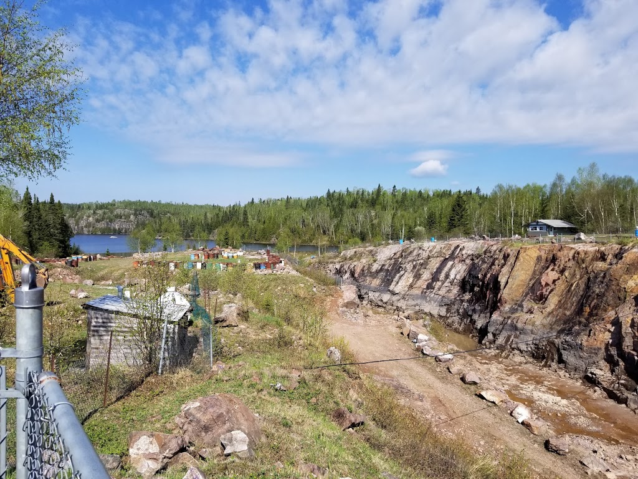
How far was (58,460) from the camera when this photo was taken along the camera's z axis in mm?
1966

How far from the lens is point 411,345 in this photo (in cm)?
2381

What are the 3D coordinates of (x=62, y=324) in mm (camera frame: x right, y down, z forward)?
(-7641, 2516, 10922)

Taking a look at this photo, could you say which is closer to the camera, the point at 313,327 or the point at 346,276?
the point at 313,327

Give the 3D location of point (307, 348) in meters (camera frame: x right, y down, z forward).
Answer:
(-0.54, 5.11, 17.23)

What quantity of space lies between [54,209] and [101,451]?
6422 centimetres

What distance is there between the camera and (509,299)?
27.0 metres

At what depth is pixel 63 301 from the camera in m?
17.9

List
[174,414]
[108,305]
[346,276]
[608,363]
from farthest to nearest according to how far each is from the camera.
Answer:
1. [346,276]
2. [608,363]
3. [108,305]
4. [174,414]

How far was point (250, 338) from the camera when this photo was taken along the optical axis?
1709 centimetres

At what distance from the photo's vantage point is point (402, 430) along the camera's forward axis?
1118cm

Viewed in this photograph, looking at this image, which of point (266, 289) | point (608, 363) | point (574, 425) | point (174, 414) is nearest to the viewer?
point (174, 414)

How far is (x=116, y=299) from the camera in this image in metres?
13.6

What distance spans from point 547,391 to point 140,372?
1799 cm

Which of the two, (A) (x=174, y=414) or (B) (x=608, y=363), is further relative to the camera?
(B) (x=608, y=363)

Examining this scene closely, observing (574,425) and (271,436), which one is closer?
(271,436)

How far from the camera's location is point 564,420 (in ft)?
50.0

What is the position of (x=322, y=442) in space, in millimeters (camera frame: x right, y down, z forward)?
(79, 4687, 8469)

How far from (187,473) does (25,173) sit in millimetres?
7982

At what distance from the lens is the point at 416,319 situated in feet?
98.3

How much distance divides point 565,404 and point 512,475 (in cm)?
764

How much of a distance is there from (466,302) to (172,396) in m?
27.5

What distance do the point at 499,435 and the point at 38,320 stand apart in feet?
52.2
